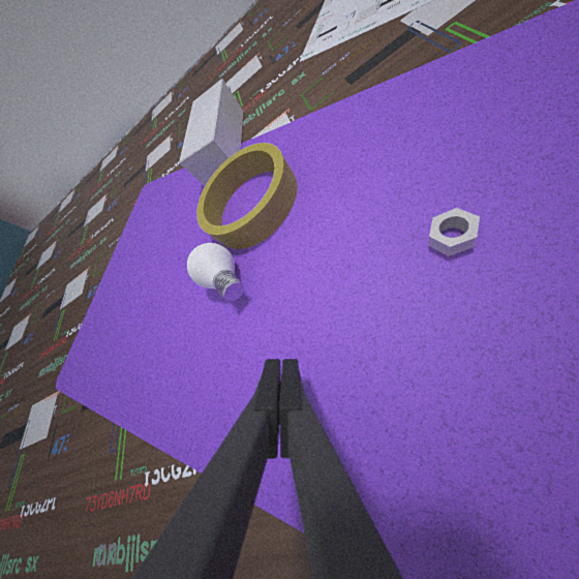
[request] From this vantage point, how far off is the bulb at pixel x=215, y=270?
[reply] That's 6.5 inches.
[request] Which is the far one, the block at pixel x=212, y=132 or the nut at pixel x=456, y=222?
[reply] The block.
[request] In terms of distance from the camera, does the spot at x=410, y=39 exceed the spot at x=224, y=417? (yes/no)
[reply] yes
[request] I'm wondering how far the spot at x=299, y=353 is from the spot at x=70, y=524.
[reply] About 9.4 inches.
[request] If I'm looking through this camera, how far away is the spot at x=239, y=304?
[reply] That's 7.0 inches.
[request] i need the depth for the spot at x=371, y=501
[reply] That's 4.0 inches.
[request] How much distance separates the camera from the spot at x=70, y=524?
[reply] The spot at x=70, y=524 sits about 7.2 inches away.
